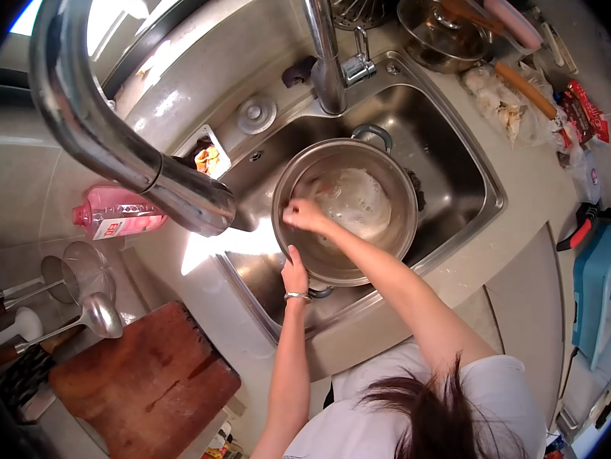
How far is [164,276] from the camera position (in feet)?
1.684

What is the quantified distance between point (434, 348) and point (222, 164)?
0.451 meters

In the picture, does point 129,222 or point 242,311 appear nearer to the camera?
point 129,222

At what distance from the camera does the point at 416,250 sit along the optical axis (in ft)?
1.755

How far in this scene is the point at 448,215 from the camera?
528 mm

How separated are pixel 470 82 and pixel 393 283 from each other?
41.9 cm

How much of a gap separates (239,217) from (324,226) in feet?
0.954

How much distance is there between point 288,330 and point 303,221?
0.217m

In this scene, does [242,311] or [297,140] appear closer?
[242,311]

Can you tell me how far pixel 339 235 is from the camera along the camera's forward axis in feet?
1.350

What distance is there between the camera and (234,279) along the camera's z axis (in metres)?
0.488

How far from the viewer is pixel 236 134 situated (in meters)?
0.435

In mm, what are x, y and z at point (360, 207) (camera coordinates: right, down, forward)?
(144, -58, 604)

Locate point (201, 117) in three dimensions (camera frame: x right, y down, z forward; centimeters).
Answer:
(-20.7, -22.2, 39.5)

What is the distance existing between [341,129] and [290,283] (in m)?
0.366

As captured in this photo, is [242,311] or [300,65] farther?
[242,311]

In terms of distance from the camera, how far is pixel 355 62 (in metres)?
0.313

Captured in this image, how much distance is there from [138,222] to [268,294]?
339mm

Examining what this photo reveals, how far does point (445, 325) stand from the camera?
22.7 centimetres

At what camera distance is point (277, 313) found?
516mm

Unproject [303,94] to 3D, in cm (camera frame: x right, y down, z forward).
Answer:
(-0.4, -26.4, 40.5)
